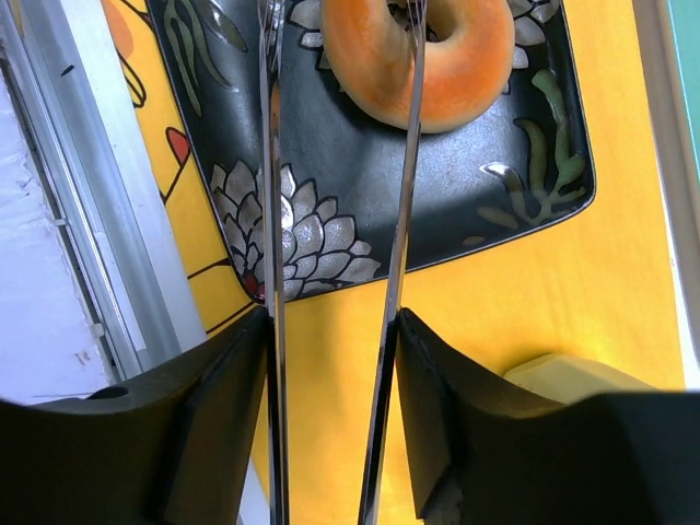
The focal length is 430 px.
**Question:** How far is the bread at (465, 82) from me, looking through this camera (meters)?
**Answer:** 0.192 m

**Question:** Estimate how far the black flowered plate at (361, 198) lies from the bread at (465, 82) in the physical scene. Answer in meters.
**Answer:** 0.076 m

**Question:** What depth does the camera see the black flowered plate at (361, 198) at (meters)?
**Answer:** 0.230 m

**Question:** Estimate how far from the lens the point at (657, 417) is. Answer in meters.
**Answer:** 0.033 m

